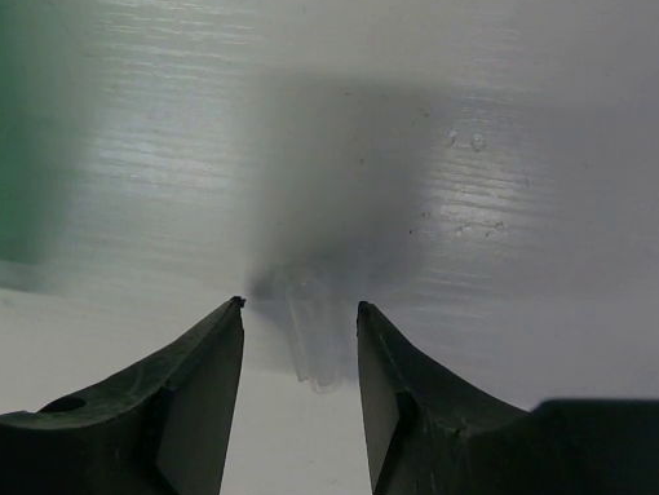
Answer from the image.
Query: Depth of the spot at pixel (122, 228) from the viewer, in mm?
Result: The depth is 144 mm.
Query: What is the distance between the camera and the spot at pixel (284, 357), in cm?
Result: Depth: 16.9 cm.
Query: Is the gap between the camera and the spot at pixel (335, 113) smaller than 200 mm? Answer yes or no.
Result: Yes.
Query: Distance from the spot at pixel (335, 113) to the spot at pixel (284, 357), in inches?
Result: Roughly 3.3 in in a straight line.
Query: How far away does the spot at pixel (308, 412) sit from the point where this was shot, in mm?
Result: Roughly 184 mm from the viewpoint.
